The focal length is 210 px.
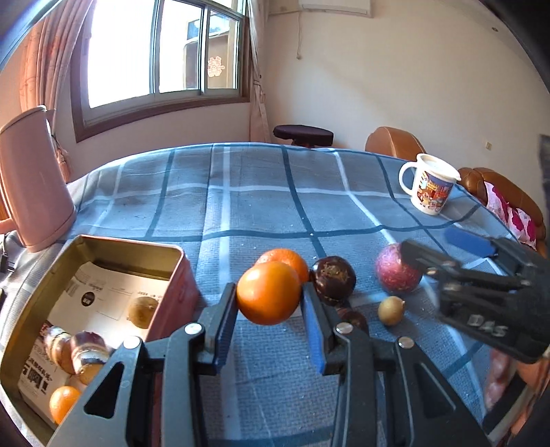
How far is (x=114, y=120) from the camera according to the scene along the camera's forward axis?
0.767 meters

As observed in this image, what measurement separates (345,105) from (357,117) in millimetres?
185

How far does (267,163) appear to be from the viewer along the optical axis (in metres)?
0.343

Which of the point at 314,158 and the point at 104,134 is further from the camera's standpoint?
the point at 104,134

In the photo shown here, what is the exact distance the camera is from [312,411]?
0.099 metres

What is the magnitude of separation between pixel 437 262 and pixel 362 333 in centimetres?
7.7

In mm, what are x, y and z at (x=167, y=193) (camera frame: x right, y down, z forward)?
(-156, -65, 293)

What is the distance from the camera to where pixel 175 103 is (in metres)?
1.127

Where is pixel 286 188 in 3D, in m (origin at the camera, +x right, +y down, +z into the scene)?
(0.028, -0.074, 0.325)

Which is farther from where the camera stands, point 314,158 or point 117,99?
point 117,99

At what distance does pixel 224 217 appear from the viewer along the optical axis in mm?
258

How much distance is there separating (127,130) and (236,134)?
1.256m

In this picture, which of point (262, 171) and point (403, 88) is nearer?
point (262, 171)

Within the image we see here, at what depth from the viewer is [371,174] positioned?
36.5 centimetres

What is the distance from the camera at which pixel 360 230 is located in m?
0.262

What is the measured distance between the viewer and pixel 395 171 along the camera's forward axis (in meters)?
0.374

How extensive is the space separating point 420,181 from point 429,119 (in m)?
2.241

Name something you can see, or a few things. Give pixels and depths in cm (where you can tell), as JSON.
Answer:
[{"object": "pink tin", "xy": [131, 242], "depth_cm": 15.5}, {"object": "pink kettle", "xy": [34, 179]}]
